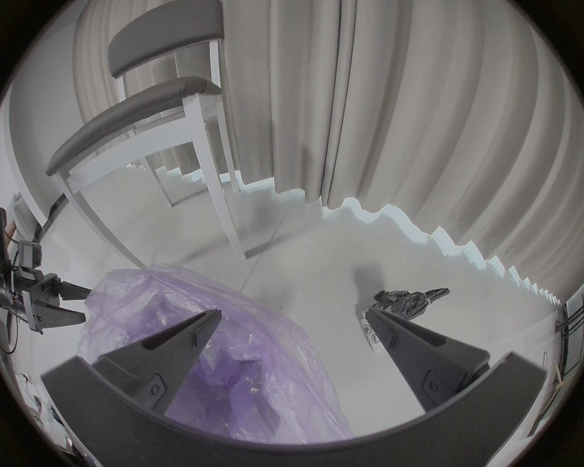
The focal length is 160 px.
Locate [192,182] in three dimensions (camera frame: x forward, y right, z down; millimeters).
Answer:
(776, -559, -291)

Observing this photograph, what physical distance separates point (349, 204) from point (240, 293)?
55.0 centimetres

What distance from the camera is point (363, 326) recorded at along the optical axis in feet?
1.099

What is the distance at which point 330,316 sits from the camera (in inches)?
14.62

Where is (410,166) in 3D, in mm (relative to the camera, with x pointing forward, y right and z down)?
(426, 398, -226)

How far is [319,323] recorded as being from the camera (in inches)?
14.14

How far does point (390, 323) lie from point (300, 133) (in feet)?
1.875

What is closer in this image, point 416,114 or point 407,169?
point 416,114

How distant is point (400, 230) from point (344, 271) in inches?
13.20

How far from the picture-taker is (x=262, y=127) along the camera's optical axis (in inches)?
21.18

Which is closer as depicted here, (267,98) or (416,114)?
(416,114)

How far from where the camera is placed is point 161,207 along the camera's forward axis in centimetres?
63.9

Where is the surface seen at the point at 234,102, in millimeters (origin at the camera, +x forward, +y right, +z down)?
(432, -199, -459)

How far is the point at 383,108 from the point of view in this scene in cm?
35.1

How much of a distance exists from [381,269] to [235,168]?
687 millimetres

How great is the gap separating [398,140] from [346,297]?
47.0cm

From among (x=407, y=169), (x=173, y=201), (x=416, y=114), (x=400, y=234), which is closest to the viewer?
(x=416, y=114)

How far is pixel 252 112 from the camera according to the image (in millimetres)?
479

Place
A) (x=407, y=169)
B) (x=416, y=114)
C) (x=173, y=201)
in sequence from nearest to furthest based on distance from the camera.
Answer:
(x=416, y=114) < (x=407, y=169) < (x=173, y=201)

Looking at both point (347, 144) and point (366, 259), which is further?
point (366, 259)

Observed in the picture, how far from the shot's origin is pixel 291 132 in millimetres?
477

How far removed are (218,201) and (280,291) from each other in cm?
27.8

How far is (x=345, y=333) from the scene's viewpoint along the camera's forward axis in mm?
341
